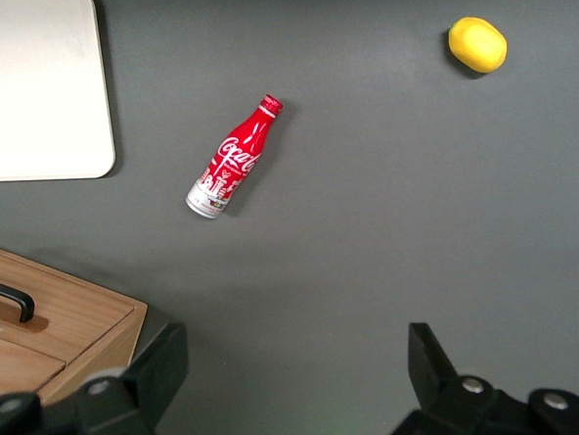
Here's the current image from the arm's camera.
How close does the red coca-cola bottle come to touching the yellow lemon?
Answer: 9 inches
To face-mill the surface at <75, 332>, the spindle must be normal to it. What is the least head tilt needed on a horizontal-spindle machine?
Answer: 4°
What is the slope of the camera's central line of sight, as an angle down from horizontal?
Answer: 75°
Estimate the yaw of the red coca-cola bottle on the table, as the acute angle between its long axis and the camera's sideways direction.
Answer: 54°
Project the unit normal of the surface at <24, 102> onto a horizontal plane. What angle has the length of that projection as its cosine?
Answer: 89°
